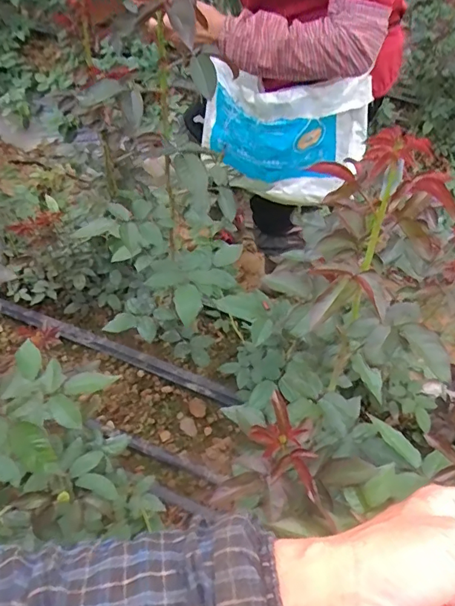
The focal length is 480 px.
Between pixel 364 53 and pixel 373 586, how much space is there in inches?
33.15

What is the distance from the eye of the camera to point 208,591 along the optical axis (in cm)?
22.2

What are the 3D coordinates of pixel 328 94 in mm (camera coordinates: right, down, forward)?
(201, -416, 961)

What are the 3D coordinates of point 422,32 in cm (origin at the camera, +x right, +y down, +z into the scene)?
(81.8, -113.5, 201.7)

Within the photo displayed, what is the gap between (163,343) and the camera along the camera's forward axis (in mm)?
1142

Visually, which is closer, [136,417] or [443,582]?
[443,582]

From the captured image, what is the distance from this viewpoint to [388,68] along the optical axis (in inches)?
38.66

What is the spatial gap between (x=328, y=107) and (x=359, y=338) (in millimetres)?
702

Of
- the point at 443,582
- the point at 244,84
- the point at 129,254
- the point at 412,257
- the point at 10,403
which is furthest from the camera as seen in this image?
the point at 244,84

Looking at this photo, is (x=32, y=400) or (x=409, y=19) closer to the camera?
(x=32, y=400)

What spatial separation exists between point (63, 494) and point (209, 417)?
0.552 m

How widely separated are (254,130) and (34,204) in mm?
685

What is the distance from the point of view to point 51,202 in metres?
1.242

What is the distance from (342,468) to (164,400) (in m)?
0.649

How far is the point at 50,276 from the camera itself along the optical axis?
1.075 meters

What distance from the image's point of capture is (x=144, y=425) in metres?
1.013

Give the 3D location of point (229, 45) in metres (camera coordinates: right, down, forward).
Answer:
(0.003, -0.472, 0.883)

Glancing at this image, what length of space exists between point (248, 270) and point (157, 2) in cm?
133.6

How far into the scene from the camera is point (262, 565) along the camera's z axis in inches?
9.13

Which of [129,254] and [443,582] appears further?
[129,254]

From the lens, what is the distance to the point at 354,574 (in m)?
0.221

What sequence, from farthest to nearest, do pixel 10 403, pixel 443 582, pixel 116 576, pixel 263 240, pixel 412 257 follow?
1. pixel 263 240
2. pixel 412 257
3. pixel 10 403
4. pixel 116 576
5. pixel 443 582

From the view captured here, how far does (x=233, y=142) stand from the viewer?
106.8 cm
